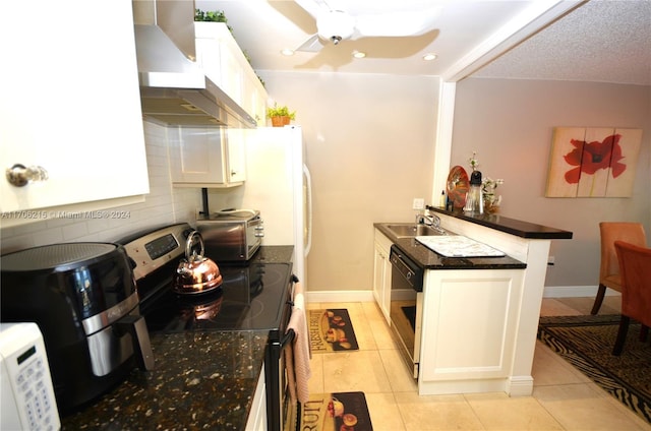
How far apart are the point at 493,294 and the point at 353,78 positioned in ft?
7.69

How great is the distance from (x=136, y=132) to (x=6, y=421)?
642mm

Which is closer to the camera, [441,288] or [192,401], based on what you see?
[192,401]

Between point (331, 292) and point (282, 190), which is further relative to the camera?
point (331, 292)

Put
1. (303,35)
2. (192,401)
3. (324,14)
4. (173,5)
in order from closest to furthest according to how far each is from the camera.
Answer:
(192,401), (173,5), (324,14), (303,35)

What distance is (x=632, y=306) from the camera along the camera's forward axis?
1.98m

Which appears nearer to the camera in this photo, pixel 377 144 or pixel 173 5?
pixel 173 5

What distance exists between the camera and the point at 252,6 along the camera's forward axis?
167cm

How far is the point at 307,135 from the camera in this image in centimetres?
281

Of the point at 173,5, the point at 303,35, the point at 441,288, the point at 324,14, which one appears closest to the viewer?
the point at 173,5

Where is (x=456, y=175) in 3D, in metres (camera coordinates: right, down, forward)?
(1.27, -0.39, 2.56)

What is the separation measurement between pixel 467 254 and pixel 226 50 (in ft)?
6.37

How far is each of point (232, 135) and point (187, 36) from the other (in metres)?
0.63

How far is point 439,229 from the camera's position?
262 centimetres

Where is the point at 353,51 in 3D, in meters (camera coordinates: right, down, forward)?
(0.24, -1.39, 2.24)

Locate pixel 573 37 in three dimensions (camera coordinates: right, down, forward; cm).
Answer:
(189, -136, 201)

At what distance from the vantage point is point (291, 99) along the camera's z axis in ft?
9.04

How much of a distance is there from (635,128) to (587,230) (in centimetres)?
123

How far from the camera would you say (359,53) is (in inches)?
89.4

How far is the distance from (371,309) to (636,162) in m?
3.43

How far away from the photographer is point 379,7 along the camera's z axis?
64.9 inches

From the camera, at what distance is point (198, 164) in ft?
5.28

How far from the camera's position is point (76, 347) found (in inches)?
24.3
